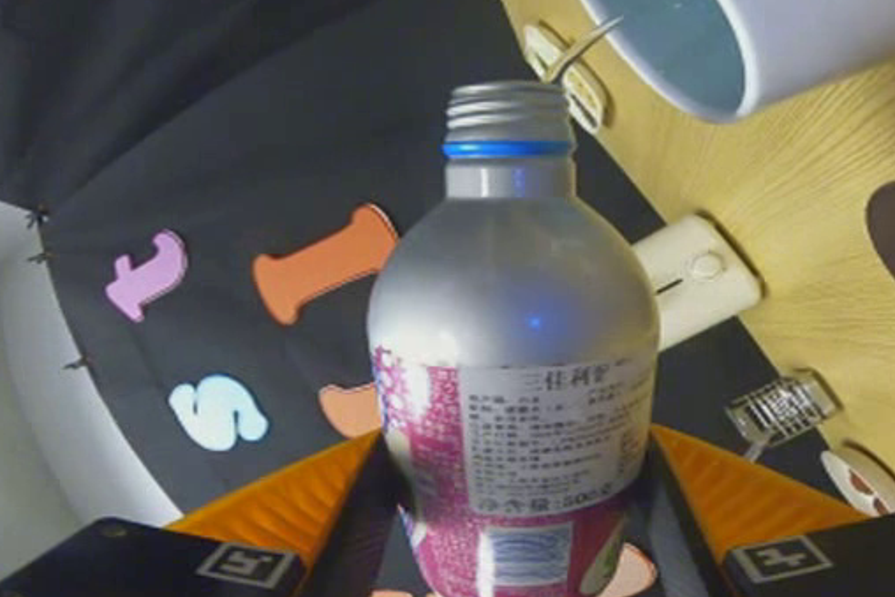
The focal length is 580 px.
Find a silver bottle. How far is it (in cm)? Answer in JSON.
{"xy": [510, 319], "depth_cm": 9.8}
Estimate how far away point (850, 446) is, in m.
0.417
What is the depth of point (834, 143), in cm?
20.3
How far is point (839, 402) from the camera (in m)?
0.393
